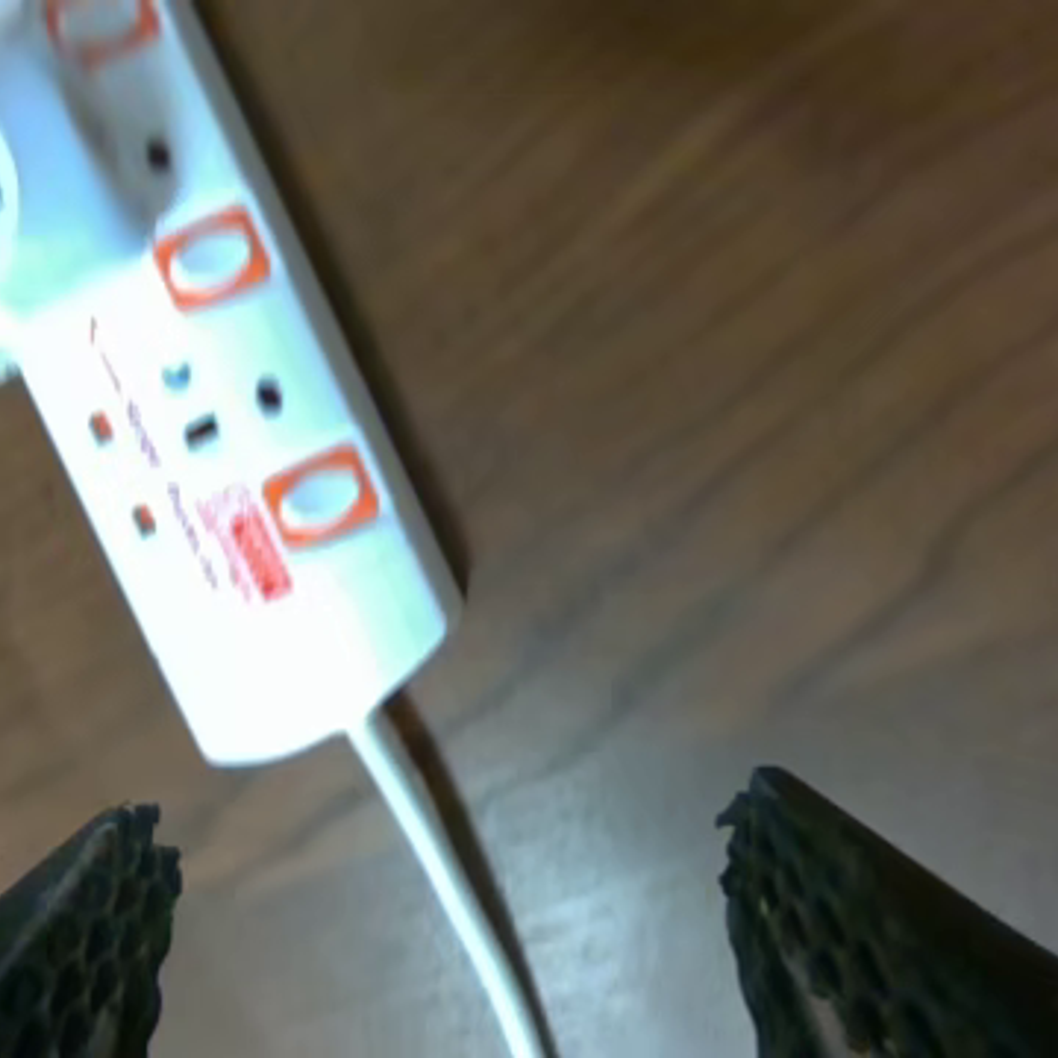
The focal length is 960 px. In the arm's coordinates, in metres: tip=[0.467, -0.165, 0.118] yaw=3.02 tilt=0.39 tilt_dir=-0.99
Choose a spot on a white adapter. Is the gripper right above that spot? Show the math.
White adapter: pixel (92, 265)
Where the gripper would land: (561, 609)
Error right in the image ≈ -0.082 m
Error up in the image ≈ 0.071 m
Image right, in the arm's axes = (cos(yaw), sin(yaw)) = (cos(3.02), sin(3.02)) = (-0.993, 0.121)
Image up, in the arm's axes = (-sin(yaw), cos(yaw)) = (-0.121, -0.993)
Move = error right · image right + error up · image up = -0.082 · (-0.993, 0.121) + 0.071 · (-0.121, -0.993) = (0.073, -0.080) m
New position = tip + move = (0.467, -0.165) + (0.073, -0.080) = (0.540, -0.245) m
Distance to move = √(0.073² + (-0.080)²) = 0.108 m
Lined up (within 0.02 m)? 0.108 ≥ 0.02, so no
